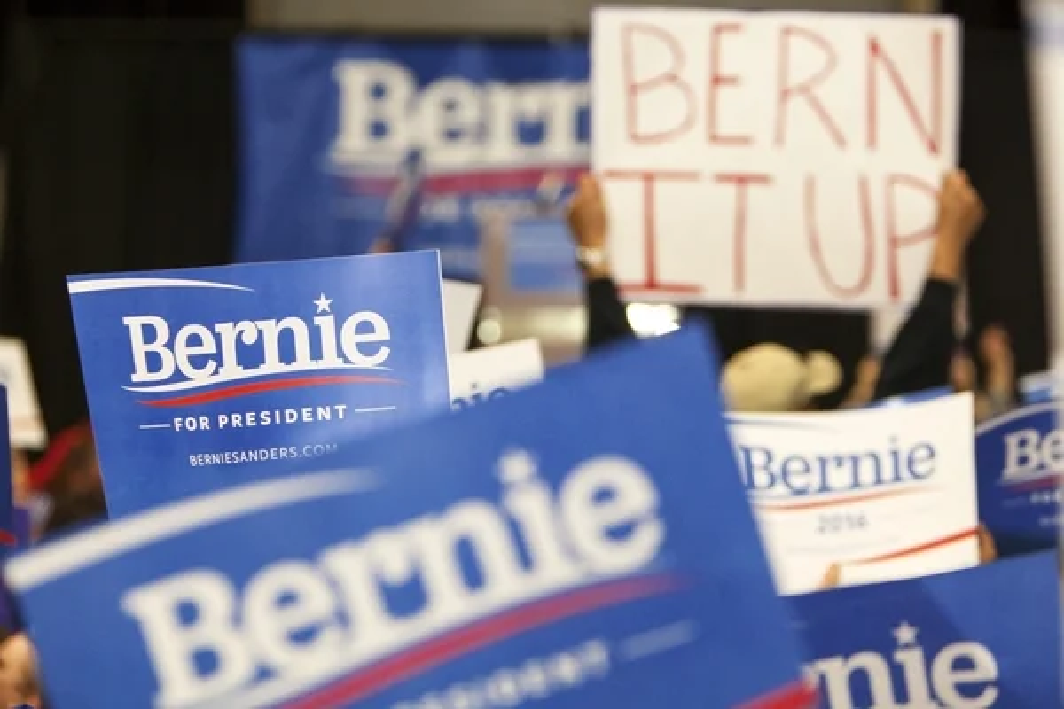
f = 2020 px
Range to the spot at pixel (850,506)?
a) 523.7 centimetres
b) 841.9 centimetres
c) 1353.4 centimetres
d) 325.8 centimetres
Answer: d
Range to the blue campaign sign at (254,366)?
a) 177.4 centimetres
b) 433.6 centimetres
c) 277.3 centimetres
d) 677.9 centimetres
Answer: c
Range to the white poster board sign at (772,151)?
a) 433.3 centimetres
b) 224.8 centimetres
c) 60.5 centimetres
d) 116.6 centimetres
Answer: a
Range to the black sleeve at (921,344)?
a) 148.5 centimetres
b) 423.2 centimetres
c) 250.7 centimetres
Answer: b
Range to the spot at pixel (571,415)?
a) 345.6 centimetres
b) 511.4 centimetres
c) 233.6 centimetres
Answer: c
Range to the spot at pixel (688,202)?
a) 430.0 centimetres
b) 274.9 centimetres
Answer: a
